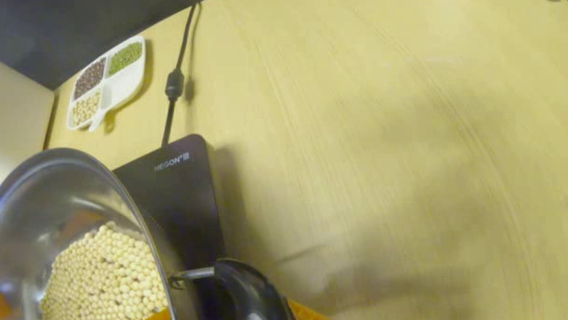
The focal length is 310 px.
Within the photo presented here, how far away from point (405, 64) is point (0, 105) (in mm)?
560

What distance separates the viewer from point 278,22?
1.141ft

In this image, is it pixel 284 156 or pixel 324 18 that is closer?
pixel 284 156

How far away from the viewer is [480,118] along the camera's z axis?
225 millimetres

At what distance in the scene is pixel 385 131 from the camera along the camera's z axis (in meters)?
0.246

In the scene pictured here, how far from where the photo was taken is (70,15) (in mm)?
340

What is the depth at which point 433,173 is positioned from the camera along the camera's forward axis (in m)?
0.219

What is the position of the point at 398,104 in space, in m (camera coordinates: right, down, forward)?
(0.104, -0.058, 0.254)

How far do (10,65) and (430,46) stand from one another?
657mm

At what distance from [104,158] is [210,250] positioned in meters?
0.242

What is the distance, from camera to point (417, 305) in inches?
7.02

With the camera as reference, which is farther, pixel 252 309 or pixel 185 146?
pixel 185 146

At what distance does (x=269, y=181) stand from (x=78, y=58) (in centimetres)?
46.3

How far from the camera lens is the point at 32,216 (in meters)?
0.188

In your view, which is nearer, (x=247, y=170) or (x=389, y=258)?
(x=389, y=258)

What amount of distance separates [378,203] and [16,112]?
534 mm

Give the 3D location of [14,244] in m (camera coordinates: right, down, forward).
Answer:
(-0.243, 0.084, 0.181)

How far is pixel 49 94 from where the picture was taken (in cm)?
43.1

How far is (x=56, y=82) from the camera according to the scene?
0.454m

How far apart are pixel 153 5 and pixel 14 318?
0.530 metres

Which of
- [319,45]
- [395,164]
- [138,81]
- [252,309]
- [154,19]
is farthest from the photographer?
[154,19]

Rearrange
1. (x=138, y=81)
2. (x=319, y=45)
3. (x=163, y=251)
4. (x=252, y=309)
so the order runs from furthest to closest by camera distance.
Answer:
(x=138, y=81)
(x=319, y=45)
(x=163, y=251)
(x=252, y=309)

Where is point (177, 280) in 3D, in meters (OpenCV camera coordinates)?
(-0.044, 0.058, 0.112)
